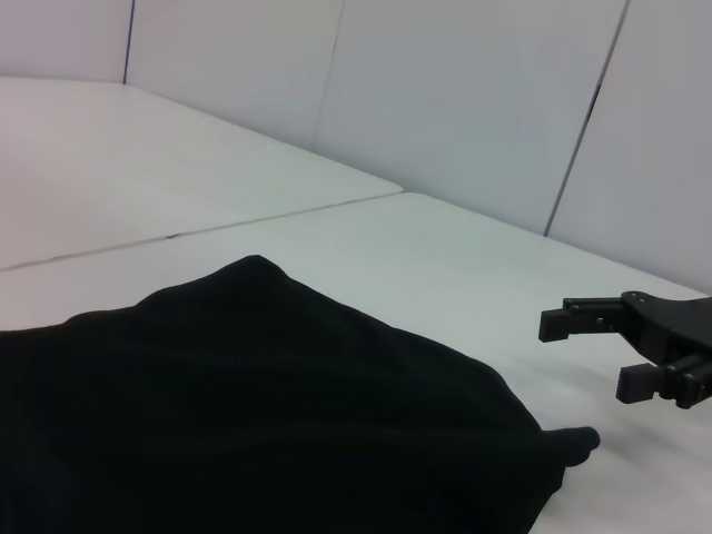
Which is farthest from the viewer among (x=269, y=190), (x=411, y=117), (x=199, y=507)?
(x=411, y=117)

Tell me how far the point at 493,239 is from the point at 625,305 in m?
0.351

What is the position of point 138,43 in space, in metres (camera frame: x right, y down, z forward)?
(-0.326, -0.353, 1.063)

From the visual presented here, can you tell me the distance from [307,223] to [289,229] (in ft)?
0.124

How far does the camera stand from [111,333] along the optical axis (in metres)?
0.359

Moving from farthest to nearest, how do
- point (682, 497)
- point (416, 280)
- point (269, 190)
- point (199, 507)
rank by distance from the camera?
point (269, 190) → point (416, 280) → point (682, 497) → point (199, 507)

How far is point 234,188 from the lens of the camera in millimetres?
707

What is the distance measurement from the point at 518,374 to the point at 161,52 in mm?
821

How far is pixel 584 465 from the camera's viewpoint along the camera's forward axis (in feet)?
1.222

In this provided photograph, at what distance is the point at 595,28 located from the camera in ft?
2.479

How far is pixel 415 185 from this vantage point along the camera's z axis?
35.49 inches

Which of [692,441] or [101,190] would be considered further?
[101,190]

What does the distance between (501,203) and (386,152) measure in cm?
17.0

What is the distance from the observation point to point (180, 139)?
84.0cm

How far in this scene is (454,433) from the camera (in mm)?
342

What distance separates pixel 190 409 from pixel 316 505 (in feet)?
0.242

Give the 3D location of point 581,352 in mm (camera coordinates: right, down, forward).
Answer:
(175, 61, 512)

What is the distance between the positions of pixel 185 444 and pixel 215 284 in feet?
0.557

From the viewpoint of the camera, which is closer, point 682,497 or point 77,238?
point 682,497

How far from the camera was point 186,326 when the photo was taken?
0.384 meters

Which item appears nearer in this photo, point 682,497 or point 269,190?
point 682,497

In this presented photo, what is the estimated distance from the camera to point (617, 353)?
1.723 ft

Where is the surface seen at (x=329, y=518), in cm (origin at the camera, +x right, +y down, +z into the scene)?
(-0.8, 10.3, 28.3)
